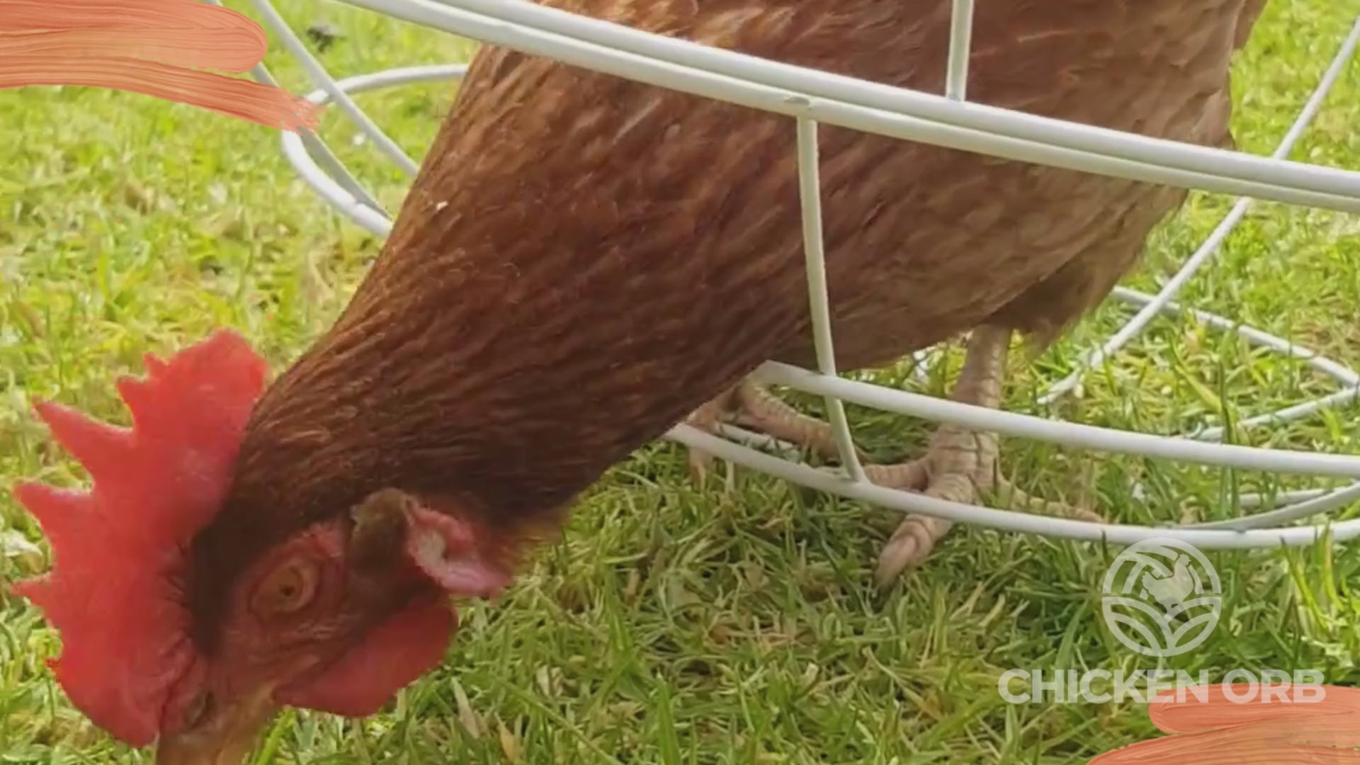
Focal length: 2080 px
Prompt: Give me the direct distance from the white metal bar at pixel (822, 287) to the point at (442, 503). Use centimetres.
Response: It's about 11 centimetres.

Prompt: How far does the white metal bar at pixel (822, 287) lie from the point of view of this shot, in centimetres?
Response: It's about 49 centimetres away.

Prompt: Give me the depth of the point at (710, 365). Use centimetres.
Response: It's 52 centimetres away.

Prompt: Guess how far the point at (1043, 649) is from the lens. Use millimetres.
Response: Approximately 593 millimetres.

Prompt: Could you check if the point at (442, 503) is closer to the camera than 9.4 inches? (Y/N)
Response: N

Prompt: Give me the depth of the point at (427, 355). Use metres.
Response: It's about 0.51 metres away.

